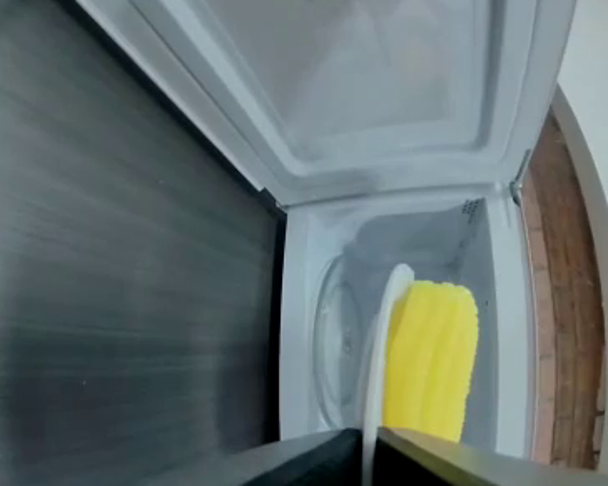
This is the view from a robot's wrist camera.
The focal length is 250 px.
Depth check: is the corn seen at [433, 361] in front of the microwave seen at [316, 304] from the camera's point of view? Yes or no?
yes

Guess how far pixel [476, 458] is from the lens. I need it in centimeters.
approx. 4.8 cm

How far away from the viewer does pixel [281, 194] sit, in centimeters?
approx. 25.8 cm

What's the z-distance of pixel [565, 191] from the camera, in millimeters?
approx. 530 mm

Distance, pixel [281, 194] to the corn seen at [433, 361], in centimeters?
approx. 20.5 cm

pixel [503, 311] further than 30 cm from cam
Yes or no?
no

